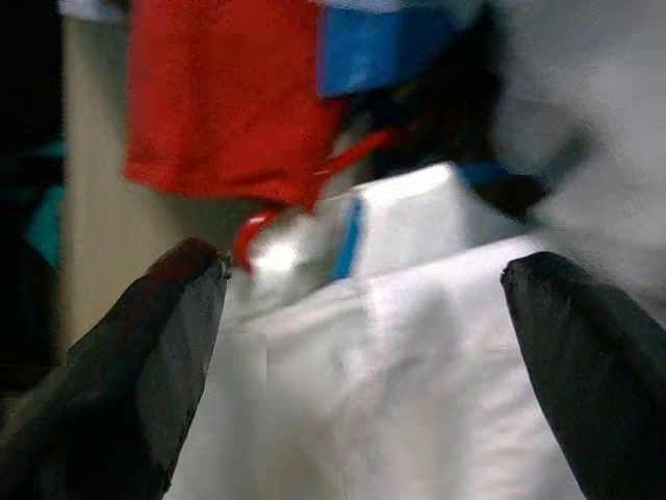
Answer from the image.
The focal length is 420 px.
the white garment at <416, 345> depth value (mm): 152
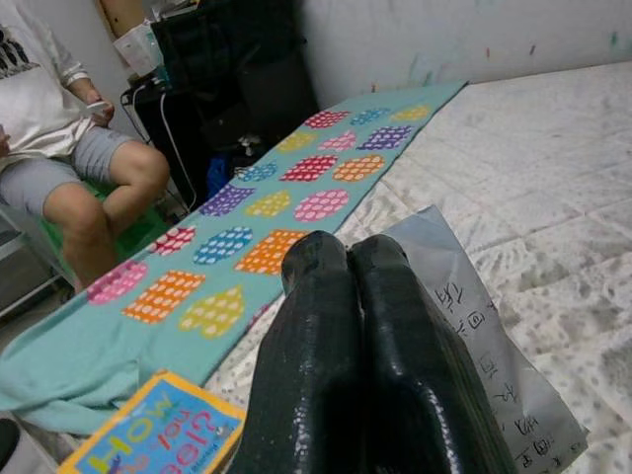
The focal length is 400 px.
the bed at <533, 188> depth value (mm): 673
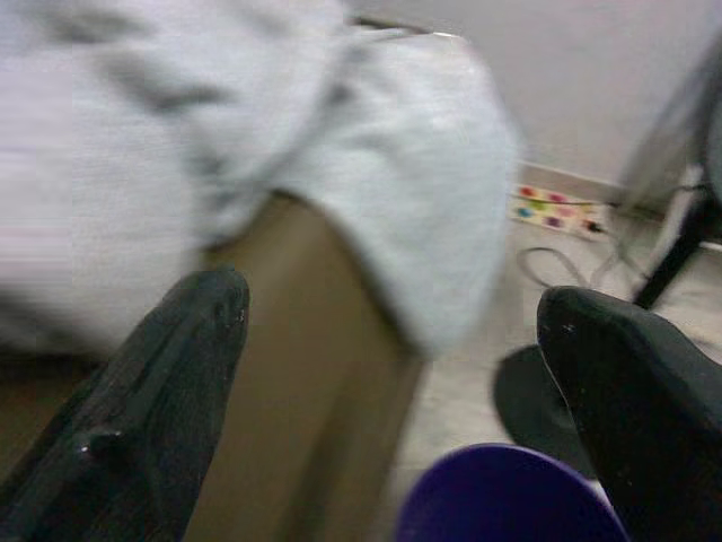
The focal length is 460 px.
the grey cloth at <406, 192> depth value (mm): 218
